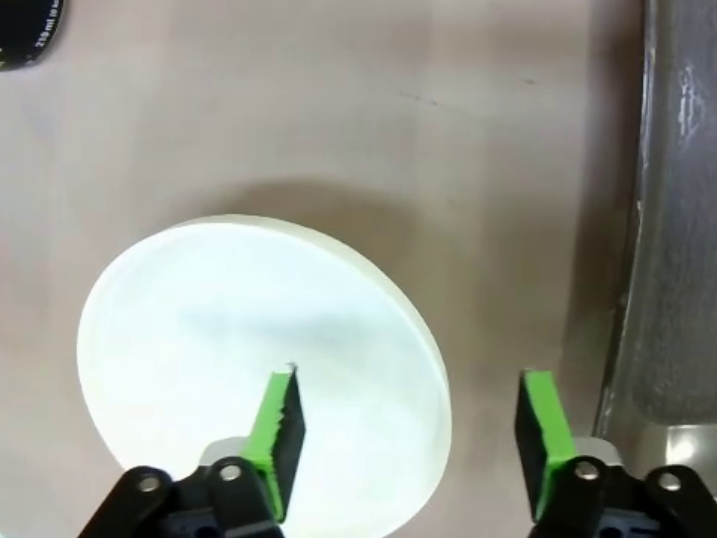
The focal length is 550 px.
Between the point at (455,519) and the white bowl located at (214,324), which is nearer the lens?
white bowl located at (214,324)
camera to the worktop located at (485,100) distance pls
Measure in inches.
6.0
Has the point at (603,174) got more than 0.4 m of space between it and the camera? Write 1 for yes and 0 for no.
0
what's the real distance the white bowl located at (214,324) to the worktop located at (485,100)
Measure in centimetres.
10.6
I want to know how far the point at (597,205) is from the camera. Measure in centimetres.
15.9
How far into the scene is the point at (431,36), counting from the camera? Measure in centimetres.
14.9
